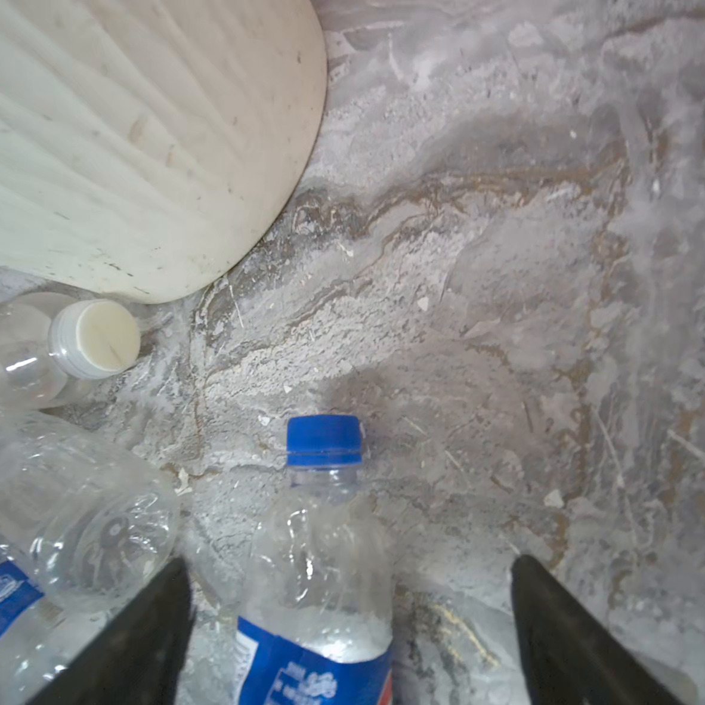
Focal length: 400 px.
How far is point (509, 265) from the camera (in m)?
0.16
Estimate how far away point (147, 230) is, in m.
0.18
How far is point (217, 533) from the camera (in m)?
0.20
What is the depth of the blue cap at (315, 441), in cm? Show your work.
Physical size: about 2.9 cm
Opposite edges: (287, 441), (361, 441)
Size in the image = 361 - 287 = 74 px
Depth = focal length * physical size / size in the image = 400 * 2.9 / 74 = 15.7 cm
